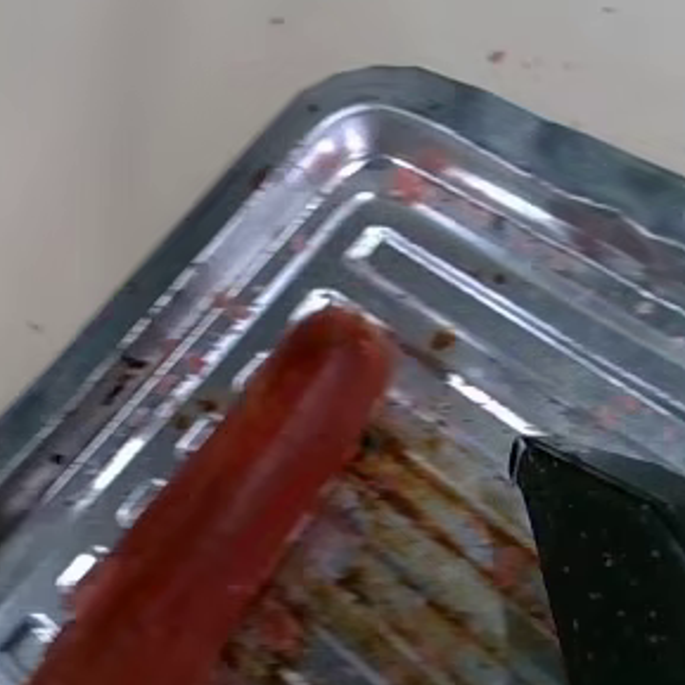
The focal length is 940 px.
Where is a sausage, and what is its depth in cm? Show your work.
Location: (157, 598)
Endpoints: (76, 595), (208, 684)
Span in pixels = √((208 - 76)² + (684 - 595)²) = 159 px
Actual span ≈ 2.3 cm
Depth = focal length × actual span / span in pixels = 940 × 2.3 / 159 = 13.6 cm
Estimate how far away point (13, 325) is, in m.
0.18
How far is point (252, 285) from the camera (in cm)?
15.8
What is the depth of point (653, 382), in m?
0.13
